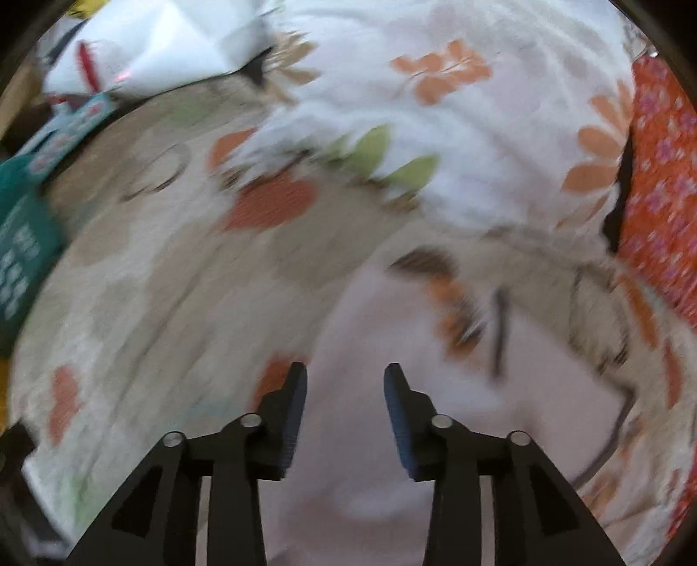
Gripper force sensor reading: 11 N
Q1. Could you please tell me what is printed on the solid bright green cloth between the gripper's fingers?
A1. The cloth between the gripper's fingers is actually pale pink, not bright green.

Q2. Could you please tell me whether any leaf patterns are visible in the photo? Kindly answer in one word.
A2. Yes

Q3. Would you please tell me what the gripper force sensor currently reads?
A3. The gripper force sensor reads 11 N.

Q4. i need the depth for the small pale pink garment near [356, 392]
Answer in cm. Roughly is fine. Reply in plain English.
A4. I'd say 17 centimeters.

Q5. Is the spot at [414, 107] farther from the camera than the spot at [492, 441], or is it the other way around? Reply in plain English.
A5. That's the spot at [414, 107].

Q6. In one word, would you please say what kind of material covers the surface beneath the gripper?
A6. Fabric

